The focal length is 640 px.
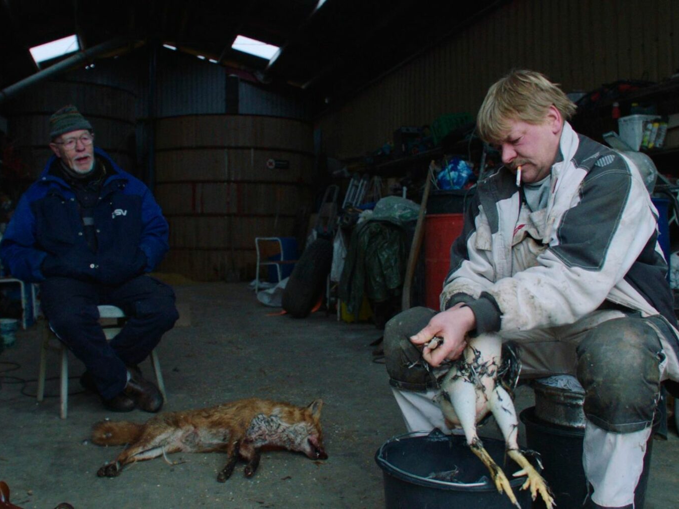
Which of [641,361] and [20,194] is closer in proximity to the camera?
[641,361]

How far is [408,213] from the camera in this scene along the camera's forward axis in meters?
5.10

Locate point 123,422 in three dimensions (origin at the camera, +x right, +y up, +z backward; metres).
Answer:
(-0.86, -0.67, -2.51)

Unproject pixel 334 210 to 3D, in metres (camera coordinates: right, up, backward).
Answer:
(-0.07, 0.61, -8.74)

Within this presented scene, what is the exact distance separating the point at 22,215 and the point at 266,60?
9.66 metres

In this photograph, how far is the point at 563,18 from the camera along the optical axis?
556 cm

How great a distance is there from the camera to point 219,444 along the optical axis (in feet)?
7.69

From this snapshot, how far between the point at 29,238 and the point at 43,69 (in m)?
8.73

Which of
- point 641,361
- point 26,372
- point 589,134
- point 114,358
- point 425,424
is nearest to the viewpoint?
point 641,361

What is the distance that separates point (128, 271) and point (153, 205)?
16.3 inches

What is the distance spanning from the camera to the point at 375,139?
32.6 feet

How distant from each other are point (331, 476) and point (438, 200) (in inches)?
93.7

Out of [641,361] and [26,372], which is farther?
[26,372]

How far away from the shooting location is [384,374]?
363cm

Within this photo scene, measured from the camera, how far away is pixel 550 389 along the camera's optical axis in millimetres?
1660

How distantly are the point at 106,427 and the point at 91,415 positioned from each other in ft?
1.46

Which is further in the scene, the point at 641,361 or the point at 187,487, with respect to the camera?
the point at 187,487

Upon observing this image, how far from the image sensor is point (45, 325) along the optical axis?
9.38 feet

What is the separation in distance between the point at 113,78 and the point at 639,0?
1006 cm

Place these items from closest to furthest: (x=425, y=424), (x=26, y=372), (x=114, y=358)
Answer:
(x=425, y=424), (x=114, y=358), (x=26, y=372)

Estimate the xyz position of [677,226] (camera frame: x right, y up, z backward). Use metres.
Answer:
(2.02, 0.17, -3.86)

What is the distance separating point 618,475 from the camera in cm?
132

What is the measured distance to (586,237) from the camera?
56.9 inches
